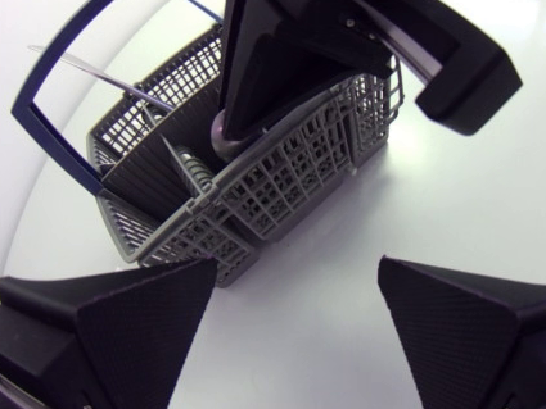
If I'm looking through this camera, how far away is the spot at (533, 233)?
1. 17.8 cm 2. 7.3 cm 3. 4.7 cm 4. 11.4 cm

1. 17.8 cm

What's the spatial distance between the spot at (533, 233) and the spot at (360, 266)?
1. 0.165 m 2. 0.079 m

1. 0.165 m

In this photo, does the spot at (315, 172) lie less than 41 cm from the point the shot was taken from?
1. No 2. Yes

2. Yes

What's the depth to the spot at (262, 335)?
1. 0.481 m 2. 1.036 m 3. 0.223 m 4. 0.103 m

3. 0.223 m

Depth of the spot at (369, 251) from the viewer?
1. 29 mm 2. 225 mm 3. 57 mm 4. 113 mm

2. 225 mm

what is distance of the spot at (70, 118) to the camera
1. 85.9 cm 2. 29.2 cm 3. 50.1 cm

3. 50.1 cm

